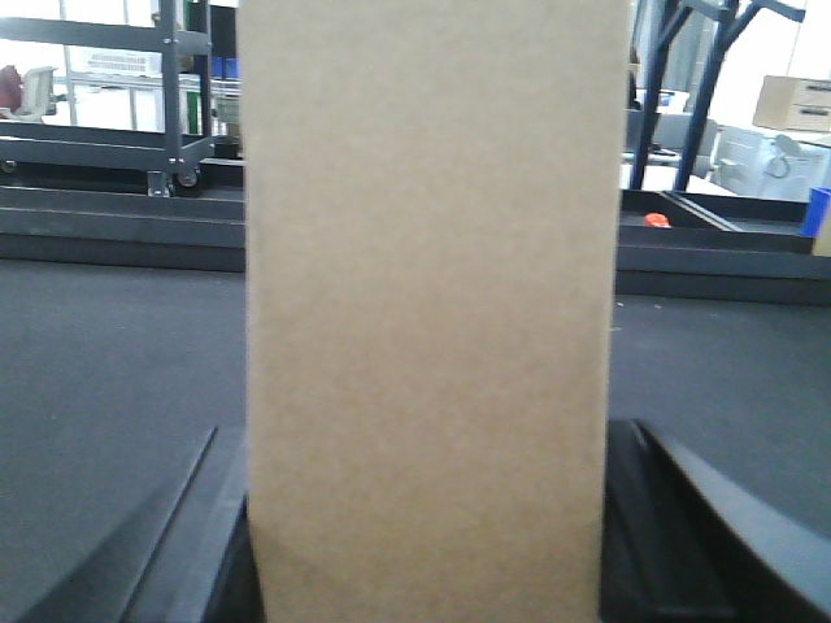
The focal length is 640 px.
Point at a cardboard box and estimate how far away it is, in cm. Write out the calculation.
Location: (429, 299)
Opposite edges: (247, 311), (612, 311)
Span in pixels = 612 - 247 = 365 px
Physical span ≈ 5.2 cm
Distance = focal length * physical span / span in pixels = 640 * 5.2 / 365 = 9.1 cm
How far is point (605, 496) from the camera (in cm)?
9.8
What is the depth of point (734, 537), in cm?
8.5
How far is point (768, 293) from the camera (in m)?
1.083
